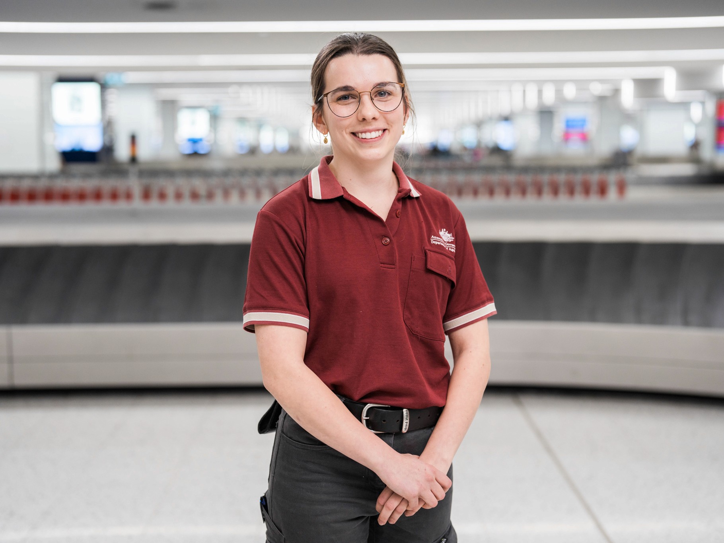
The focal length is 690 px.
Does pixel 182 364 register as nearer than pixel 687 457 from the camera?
No

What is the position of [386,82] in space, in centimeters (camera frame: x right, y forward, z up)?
(5, 151, 41)

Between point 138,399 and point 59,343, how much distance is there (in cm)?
67

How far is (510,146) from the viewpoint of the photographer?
40.4m

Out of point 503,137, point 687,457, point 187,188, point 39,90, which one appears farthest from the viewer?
point 503,137

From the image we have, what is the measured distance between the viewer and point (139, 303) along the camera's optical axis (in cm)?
513

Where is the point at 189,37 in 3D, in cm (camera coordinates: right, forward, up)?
(-170, 678, 230)

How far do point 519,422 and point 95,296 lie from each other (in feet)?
10.5

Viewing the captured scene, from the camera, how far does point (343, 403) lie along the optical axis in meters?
1.50

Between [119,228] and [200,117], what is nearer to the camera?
[119,228]

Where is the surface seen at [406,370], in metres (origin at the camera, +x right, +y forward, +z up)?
(0.10, 1.53, -0.22)

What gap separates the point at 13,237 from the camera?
5482 mm

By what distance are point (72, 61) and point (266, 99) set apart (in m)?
18.3

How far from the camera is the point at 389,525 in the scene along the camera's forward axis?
1.67 metres

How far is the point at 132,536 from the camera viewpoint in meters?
2.96

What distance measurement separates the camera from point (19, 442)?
4015 millimetres

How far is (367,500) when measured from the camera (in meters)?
1.60

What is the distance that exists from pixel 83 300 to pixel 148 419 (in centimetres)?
123

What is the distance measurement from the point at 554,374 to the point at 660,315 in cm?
86

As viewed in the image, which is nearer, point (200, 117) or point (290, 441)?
point (290, 441)

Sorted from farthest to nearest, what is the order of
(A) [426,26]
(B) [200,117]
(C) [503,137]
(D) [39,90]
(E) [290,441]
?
(C) [503,137] → (B) [200,117] → (D) [39,90] → (A) [426,26] → (E) [290,441]

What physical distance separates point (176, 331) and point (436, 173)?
5376mm

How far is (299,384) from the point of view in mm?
1460
